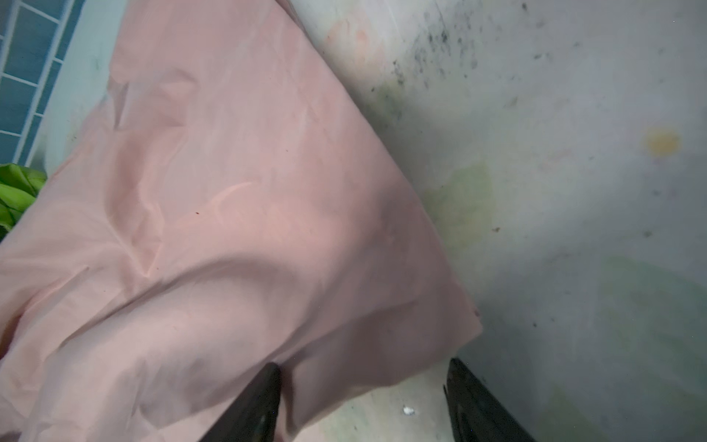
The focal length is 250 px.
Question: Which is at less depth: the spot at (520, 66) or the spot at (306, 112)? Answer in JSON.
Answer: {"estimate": "spot at (520, 66)"}

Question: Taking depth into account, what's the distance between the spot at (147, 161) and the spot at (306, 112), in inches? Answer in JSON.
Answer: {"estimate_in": 6.3}

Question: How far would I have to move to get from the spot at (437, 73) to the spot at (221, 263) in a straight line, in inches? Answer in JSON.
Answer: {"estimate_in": 5.9}

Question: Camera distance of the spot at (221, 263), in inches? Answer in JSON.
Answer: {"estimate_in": 5.9}

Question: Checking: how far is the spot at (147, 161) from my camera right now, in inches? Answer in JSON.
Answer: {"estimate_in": 8.0}

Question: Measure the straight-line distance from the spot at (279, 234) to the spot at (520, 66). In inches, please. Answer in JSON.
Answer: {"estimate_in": 4.9}

